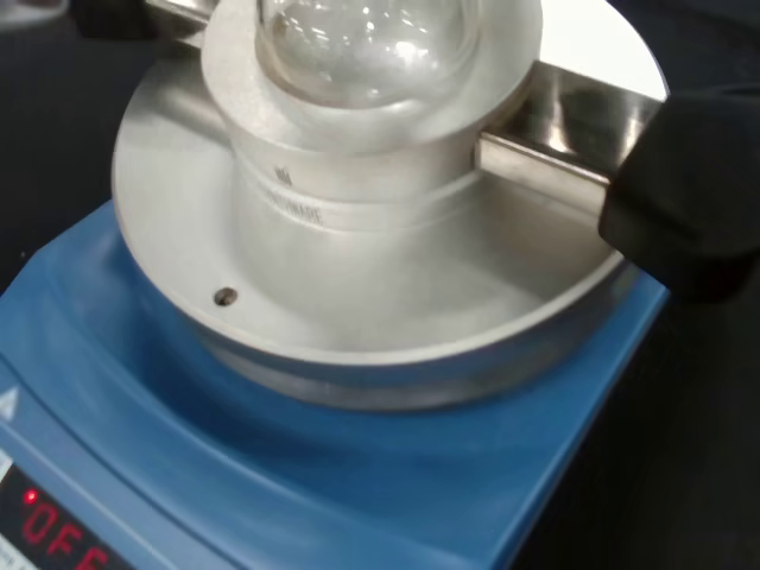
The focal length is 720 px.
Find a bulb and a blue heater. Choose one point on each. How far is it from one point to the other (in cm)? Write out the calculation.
Bulb: at (347, 54), depth ≈ 15.5 cm
Blue heater: at (334, 343), depth ≈ 15.5 cm
Difference across the image ≈ 6.2 cm
Depth difference = 15.5 - 15.5 = 0.0 cm
Distance = sqrt(difference across the image^2 + depth difference^2) = sqrt(6.2^2 + 0.0^2) = 6.2 cm
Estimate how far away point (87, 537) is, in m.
0.184
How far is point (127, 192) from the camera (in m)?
0.183
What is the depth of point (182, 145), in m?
0.190
